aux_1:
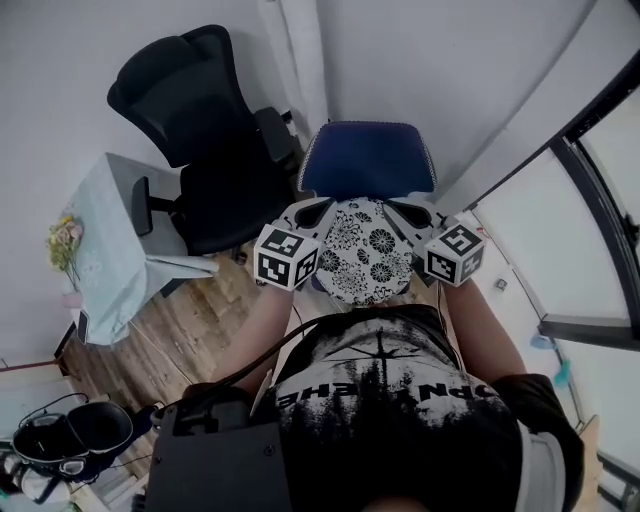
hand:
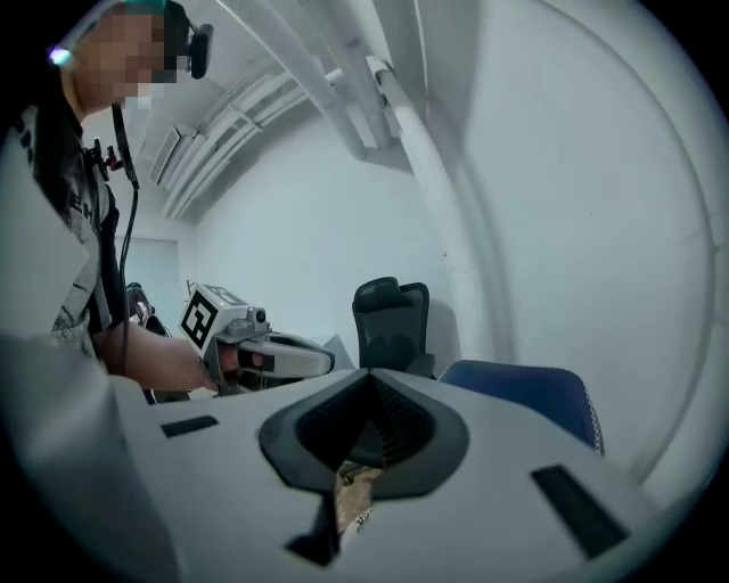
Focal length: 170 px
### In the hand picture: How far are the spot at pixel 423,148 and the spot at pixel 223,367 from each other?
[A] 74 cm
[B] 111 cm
A

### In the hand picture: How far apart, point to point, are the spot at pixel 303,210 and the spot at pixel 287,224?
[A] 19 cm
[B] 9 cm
A

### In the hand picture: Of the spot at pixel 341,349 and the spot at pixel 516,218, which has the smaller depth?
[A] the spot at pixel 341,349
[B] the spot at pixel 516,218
B

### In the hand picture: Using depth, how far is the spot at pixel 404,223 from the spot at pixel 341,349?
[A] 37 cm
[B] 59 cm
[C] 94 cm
C

